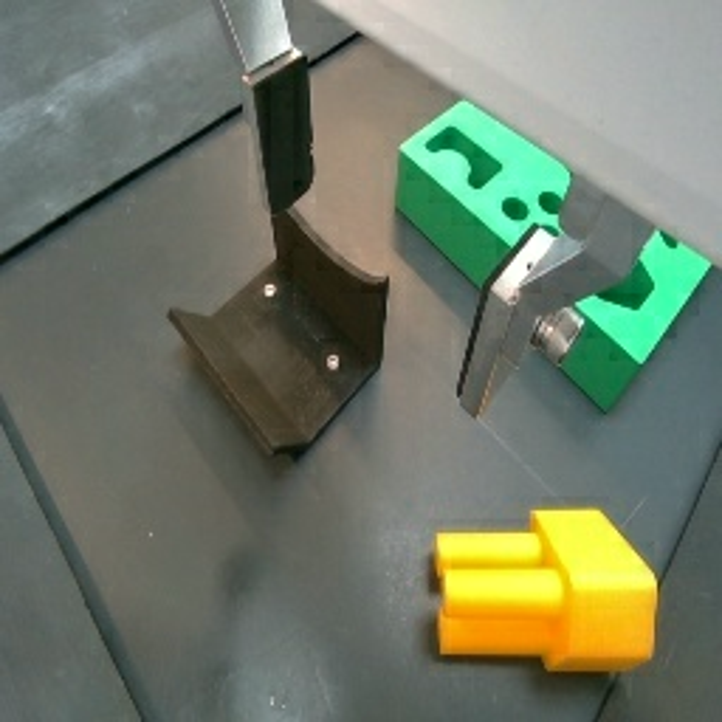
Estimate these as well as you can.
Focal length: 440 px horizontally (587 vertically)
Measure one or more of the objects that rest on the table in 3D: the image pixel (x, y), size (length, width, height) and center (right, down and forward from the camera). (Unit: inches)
yellow plastic plug: [568, 590]; [3.9, 2.5, 2.6]; [3.6, 3.6, 9.6] in
black plastic bracket: [294, 345]; [4.6, 4.1, 2.4]; [-2.4, -0.7, 12.5] in

